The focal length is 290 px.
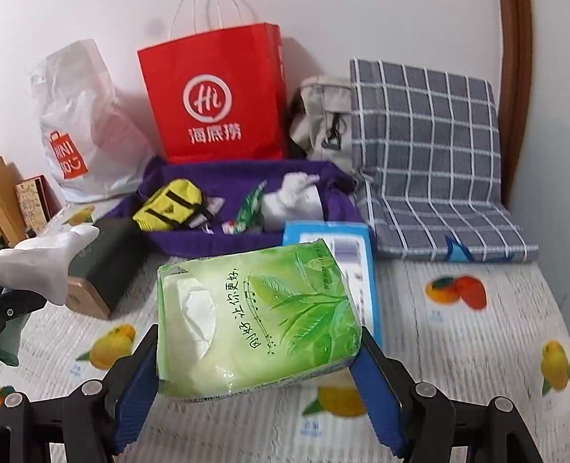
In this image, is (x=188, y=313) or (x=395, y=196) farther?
(x=395, y=196)

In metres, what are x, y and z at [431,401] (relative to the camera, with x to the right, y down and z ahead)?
(0.042, 0.046, 0.064)

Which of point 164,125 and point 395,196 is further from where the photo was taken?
point 164,125

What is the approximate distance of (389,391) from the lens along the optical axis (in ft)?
0.233

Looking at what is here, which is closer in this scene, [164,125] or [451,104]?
[451,104]

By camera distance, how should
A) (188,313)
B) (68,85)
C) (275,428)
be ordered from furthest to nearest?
(68,85) > (275,428) > (188,313)

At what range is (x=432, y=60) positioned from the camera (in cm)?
46.6

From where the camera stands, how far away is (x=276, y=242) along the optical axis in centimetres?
33.7

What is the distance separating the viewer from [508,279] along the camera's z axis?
30.0 centimetres

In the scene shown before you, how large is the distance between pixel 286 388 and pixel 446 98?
0.458m

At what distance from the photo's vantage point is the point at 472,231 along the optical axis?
13.28 inches

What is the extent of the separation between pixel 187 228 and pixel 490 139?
1.666 feet

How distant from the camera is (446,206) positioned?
413mm

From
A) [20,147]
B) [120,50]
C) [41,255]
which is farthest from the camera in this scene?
[20,147]

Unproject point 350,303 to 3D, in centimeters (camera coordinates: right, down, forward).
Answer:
(2.6, 2.8, 11.0)

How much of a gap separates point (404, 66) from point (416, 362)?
40.1 centimetres

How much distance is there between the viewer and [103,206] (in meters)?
0.499

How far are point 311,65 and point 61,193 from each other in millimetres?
829

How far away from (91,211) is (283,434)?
525 millimetres

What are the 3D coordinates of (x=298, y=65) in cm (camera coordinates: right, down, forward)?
(3.3, -32.8, 51.1)

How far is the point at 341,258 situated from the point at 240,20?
0.497m

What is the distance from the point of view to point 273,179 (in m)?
0.499

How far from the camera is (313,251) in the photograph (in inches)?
4.78
